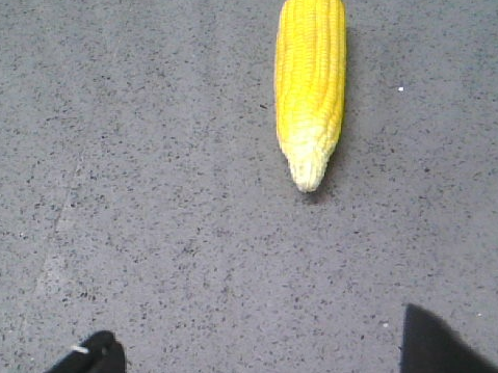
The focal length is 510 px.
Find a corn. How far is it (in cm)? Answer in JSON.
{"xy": [311, 80], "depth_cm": 33.2}
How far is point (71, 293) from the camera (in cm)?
29.4
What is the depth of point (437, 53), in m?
0.414
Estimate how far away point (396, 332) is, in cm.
28.1
